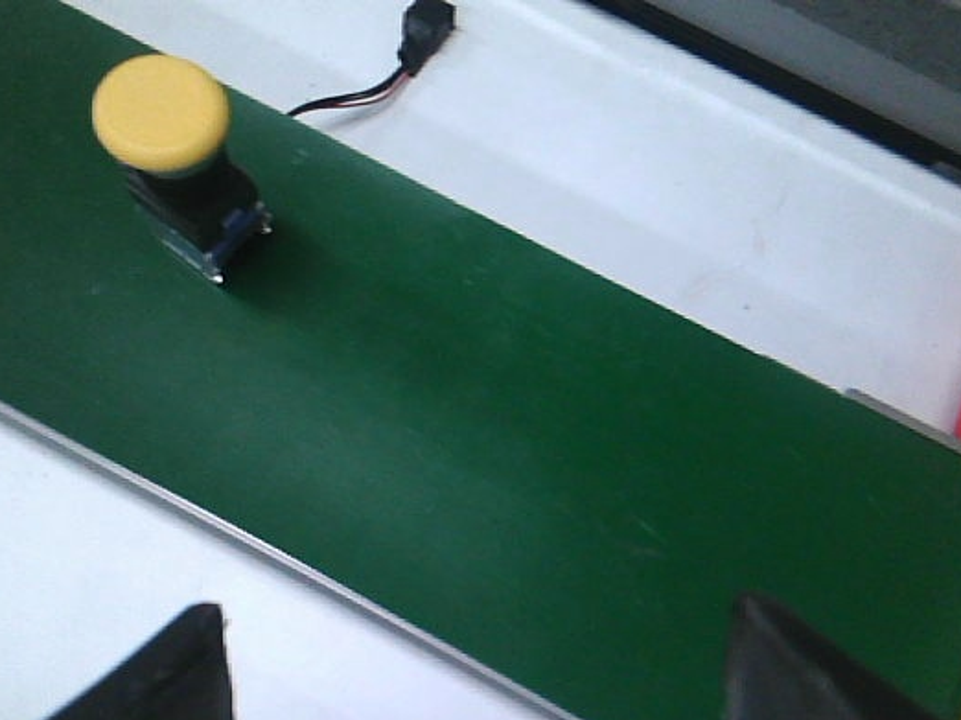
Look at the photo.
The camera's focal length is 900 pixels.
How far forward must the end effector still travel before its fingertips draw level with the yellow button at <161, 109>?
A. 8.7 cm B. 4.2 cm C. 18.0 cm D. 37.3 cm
C
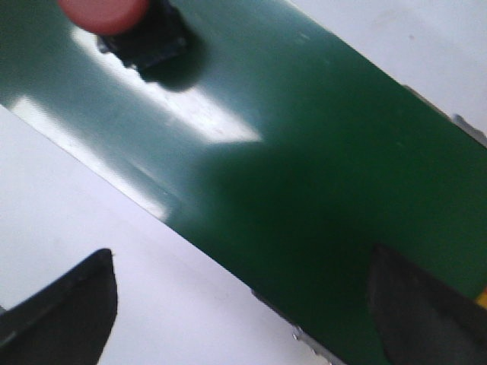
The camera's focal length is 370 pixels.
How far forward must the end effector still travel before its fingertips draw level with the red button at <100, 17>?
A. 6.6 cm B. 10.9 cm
A
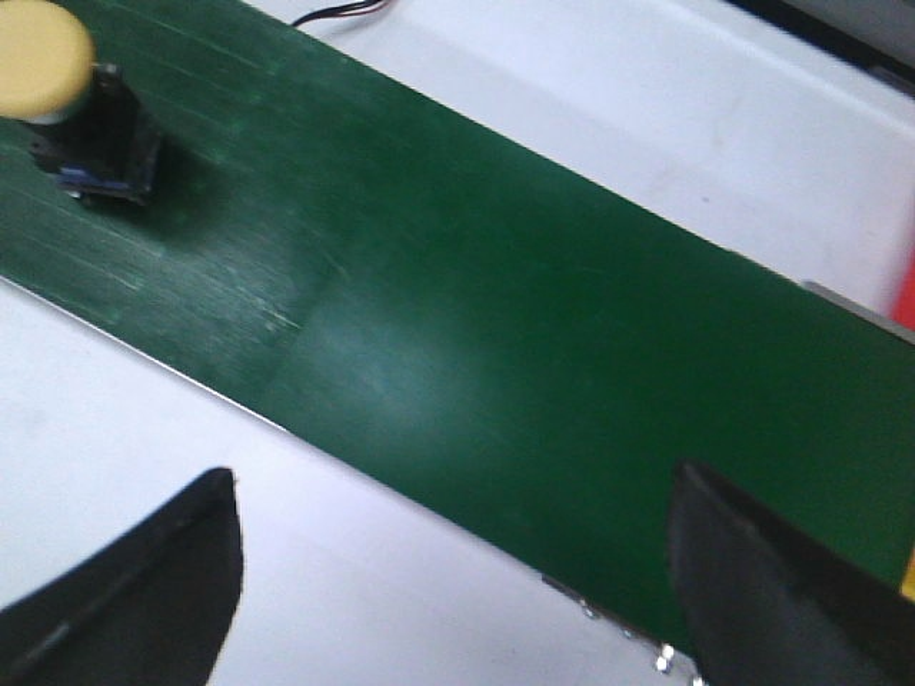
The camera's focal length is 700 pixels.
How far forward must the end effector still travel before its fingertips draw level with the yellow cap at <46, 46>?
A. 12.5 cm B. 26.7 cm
A
